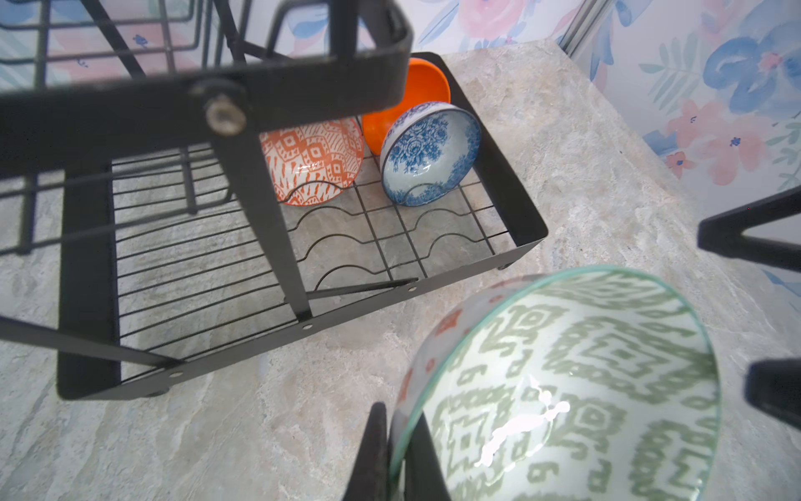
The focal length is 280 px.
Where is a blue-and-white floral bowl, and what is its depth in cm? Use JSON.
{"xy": [429, 150], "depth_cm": 34.0}
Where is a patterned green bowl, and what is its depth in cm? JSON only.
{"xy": [568, 402], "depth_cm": 12.5}
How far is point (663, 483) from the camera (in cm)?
10.5
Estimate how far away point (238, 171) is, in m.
0.079
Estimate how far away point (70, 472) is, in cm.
21.2
